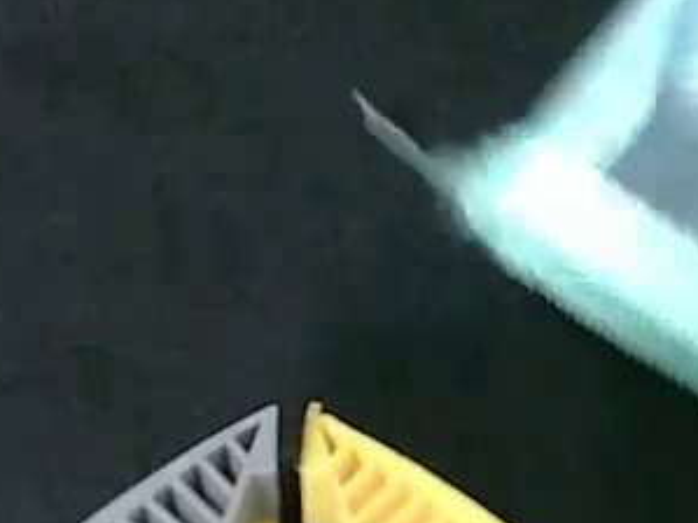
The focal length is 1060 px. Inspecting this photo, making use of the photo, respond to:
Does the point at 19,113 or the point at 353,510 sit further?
the point at 19,113

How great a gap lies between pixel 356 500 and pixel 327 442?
0.01 meters

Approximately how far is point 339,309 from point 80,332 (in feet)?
0.12

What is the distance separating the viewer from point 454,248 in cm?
14.2

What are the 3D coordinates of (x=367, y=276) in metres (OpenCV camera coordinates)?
(0.003, 0.002, 0.142)

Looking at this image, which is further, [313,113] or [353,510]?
[313,113]

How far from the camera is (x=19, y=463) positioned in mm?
142

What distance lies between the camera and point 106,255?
14.6 centimetres

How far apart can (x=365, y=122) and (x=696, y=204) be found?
1.78 inches

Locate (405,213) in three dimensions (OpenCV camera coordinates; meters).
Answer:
(0.008, -0.006, 0.143)

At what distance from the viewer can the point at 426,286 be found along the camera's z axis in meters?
0.14

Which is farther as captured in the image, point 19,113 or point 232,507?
point 19,113

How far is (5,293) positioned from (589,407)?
3.16 inches

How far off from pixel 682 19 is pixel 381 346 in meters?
0.06

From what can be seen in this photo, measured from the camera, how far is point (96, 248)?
0.479 ft

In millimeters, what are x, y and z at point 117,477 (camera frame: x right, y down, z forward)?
(-31, 29, 141)

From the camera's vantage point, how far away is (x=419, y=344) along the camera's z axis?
0.462ft

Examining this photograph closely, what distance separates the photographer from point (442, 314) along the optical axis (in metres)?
0.14

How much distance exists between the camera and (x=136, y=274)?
14.5 cm

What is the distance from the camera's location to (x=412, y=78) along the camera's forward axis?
146 millimetres

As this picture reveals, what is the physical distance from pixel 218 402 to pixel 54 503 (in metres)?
0.03
